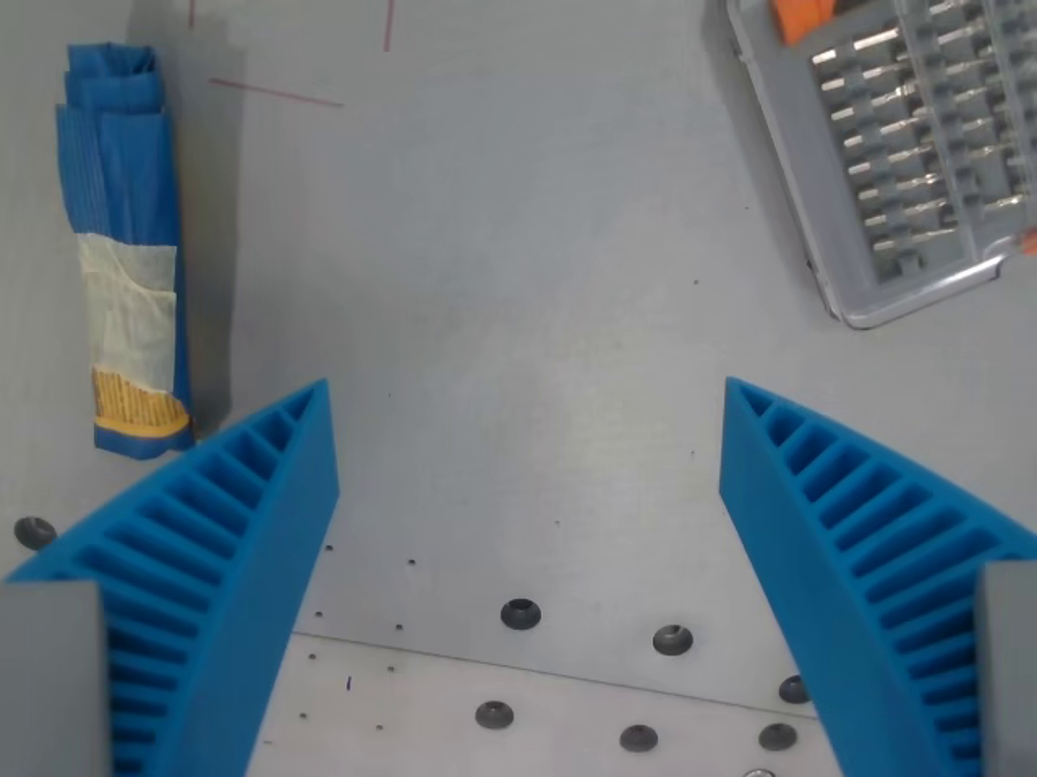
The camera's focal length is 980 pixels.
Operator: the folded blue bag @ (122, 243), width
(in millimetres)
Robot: about 35 millimetres
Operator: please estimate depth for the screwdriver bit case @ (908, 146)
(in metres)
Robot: about 0.331 metres
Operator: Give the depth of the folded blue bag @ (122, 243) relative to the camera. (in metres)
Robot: about 0.328 metres
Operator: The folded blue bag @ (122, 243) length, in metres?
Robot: about 0.148 metres
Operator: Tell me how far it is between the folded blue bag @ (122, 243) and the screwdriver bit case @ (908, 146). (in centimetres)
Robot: about 26.4 centimetres
